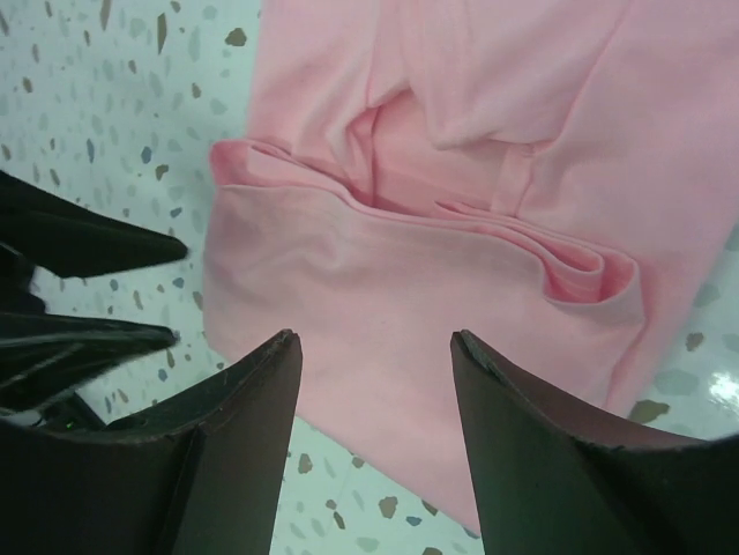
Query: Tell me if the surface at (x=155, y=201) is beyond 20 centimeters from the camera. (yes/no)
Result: yes
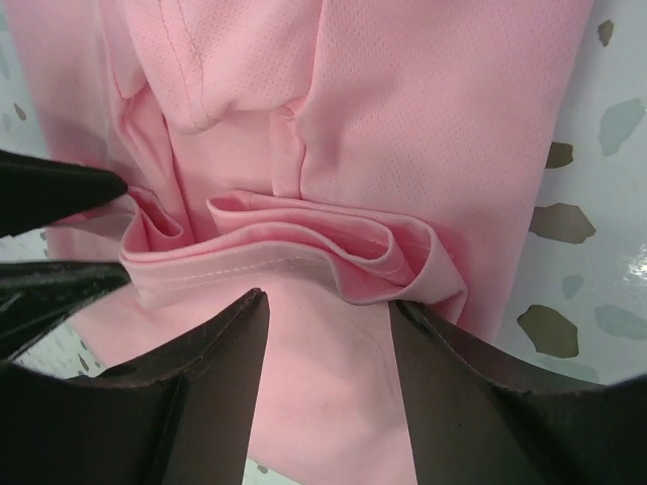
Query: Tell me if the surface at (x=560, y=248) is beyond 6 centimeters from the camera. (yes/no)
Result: yes
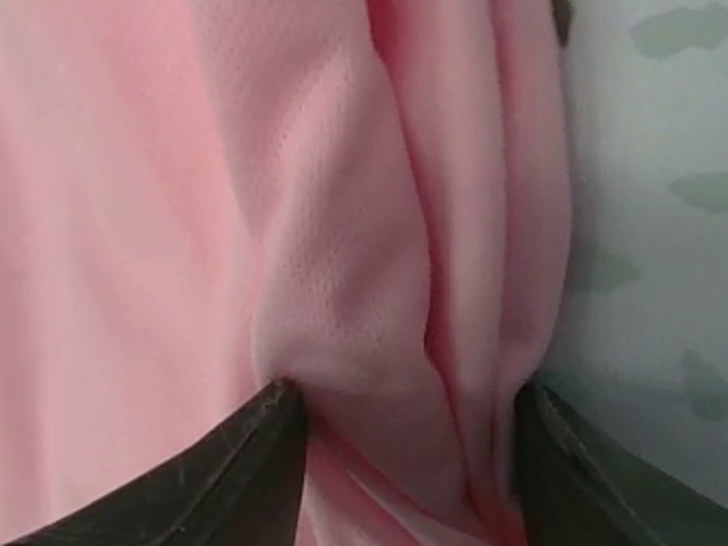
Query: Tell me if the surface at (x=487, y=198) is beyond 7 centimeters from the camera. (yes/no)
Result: yes
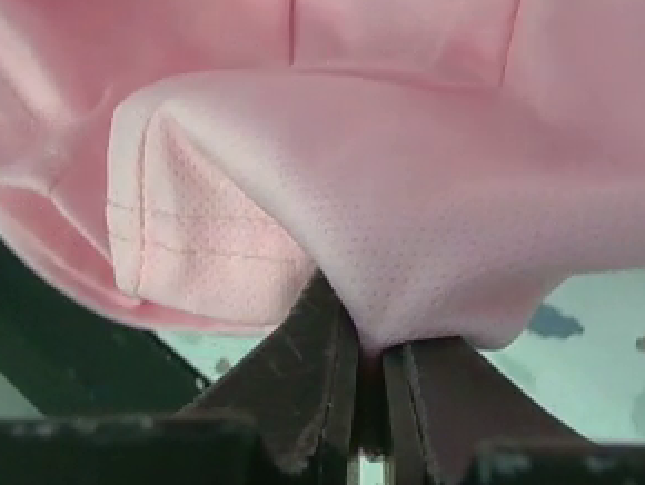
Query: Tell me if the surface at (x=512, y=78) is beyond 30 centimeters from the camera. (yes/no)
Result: no
